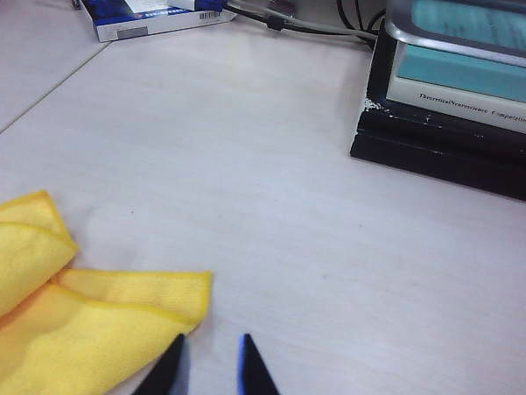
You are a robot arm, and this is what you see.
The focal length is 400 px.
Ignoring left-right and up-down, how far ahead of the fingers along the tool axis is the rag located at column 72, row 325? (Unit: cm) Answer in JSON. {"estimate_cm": 9.5}
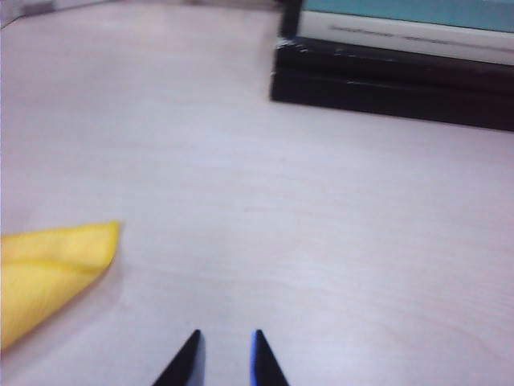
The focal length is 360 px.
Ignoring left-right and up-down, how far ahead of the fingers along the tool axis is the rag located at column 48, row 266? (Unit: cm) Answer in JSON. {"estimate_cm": 7.7}
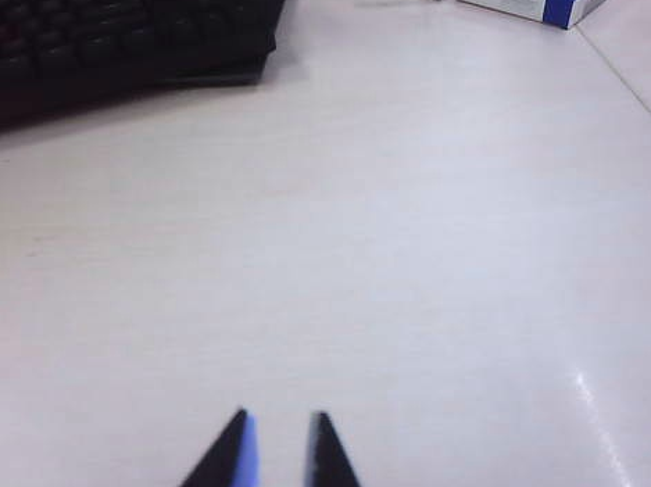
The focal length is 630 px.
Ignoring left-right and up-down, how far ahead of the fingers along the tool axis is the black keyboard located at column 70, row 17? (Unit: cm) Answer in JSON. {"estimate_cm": 33.2}
